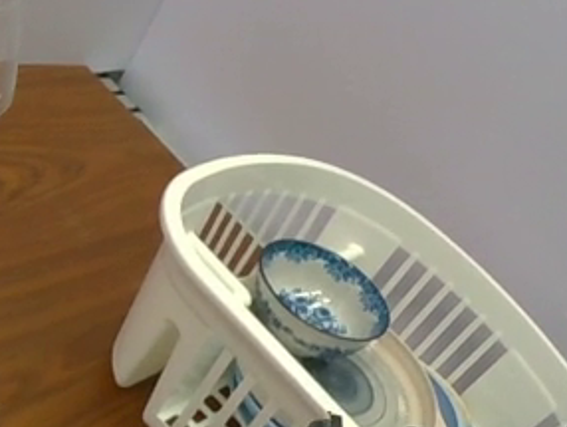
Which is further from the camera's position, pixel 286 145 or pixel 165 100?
pixel 165 100

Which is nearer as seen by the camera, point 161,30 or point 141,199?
point 141,199

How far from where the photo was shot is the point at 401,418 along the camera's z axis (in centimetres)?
63.7

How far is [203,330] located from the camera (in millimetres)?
509

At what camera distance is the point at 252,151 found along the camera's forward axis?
3.025 ft

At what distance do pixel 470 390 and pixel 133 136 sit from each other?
0.452 meters

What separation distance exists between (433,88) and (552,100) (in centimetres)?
12.3

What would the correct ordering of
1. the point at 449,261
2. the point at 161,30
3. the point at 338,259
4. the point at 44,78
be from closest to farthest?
1. the point at 338,259
2. the point at 449,261
3. the point at 44,78
4. the point at 161,30

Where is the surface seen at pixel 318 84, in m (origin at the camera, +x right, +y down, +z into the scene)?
(0.040, -0.137, 0.860)

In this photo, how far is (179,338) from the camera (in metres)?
0.527

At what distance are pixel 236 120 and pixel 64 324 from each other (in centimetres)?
37.6

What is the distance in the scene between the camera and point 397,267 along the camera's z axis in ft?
2.454

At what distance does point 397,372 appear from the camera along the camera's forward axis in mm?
686

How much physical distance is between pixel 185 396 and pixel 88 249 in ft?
0.676

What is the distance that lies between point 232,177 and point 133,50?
0.429 meters

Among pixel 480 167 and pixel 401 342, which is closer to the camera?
pixel 401 342

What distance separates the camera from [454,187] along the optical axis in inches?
30.89

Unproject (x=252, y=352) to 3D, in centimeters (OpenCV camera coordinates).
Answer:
(-1.9, 8.6, 48.3)

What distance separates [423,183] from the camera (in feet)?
2.642

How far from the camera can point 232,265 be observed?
0.737 meters

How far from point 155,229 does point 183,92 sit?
243 millimetres

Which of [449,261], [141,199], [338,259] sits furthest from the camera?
[141,199]

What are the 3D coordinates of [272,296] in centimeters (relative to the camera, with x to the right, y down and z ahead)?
(-0.8, 6.4, 59.5)
